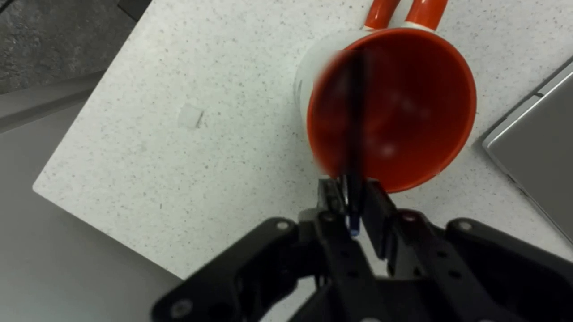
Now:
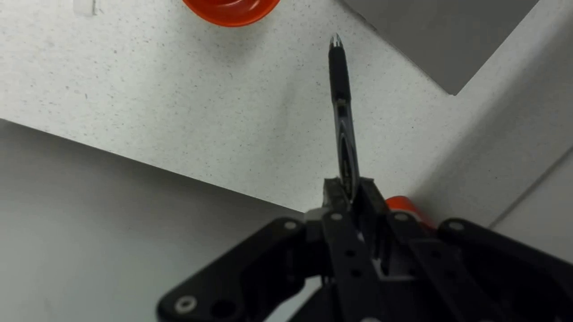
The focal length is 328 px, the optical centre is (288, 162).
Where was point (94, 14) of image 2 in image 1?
[197, 127]
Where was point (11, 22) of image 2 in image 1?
[112, 122]
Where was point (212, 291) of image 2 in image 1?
on the gripper
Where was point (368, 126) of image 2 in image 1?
hidden
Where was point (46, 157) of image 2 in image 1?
[101, 251]
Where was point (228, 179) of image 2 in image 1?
out of view
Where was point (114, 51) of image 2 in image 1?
[206, 166]
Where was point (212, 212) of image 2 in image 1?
out of view
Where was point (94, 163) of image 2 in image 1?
[147, 268]
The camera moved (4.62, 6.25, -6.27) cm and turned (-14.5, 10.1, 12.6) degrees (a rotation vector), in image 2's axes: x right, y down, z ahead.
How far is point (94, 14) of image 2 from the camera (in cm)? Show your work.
Match in image 1: (197, 127)
Lens distortion: small
Without the rotation = (197, 127) rotated by (14.5, -10.1, -12.6) degrees = (108, 64)
Disparity in y = 64 - 14 = 50 px
Pixels from centre = 64 - 162 = -98 px
Depth = (focal length * move down - pixels from centre * move ahead) / disparity = (328 * 6.25 - (-98) * (-6.27)) / 50 = (2050 - 614.46) / 50 = 1435.54 / 50 = 28.7 cm
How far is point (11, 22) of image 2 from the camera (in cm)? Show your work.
Match in image 1: (112, 122)
Lens distortion: small
Without the rotation = (112, 122) rotated by (14.5, -10.1, -12.6) degrees = (1, 78)
Disparity in y = 78 - 22 = 56 px
Pixels from centre = 78 - 162 = -84 px
Depth = (focal length * move down - pixels from centre * move ahead) / disparity = (328 * 6.25 - (-84) * (-6.27)) / 56 = (2050 - 526.68) / 56 = 1523.32 / 56 = 27.2 cm
